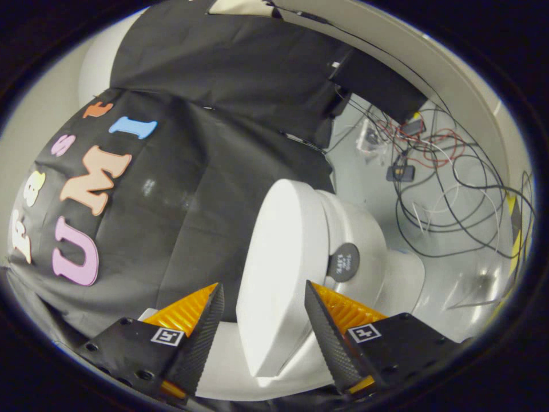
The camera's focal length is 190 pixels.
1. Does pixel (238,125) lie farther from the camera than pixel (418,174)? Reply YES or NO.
YES
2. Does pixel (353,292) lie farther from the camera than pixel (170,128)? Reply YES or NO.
NO
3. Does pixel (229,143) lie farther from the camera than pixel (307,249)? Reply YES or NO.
YES
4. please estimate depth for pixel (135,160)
0.624 metres
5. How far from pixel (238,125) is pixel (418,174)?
0.858 metres
